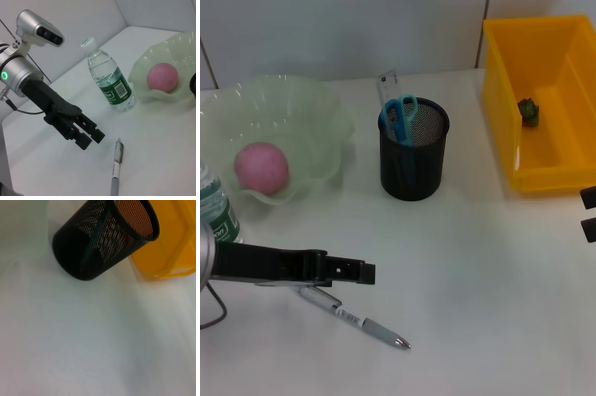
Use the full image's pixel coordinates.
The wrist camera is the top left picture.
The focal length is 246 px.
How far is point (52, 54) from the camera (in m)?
0.897
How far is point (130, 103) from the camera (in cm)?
55.3
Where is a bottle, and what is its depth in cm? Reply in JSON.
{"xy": [110, 80], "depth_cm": 51.4}
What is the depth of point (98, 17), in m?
0.927
